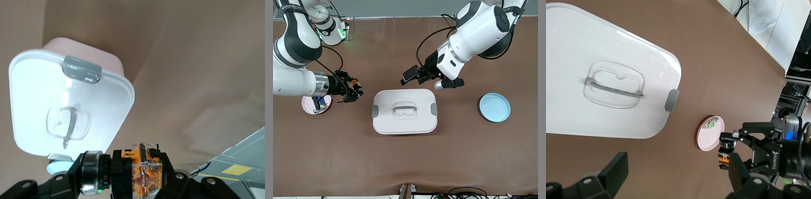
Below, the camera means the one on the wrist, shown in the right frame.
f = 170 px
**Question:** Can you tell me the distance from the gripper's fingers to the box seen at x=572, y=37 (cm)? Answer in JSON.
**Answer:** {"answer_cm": 29.4}

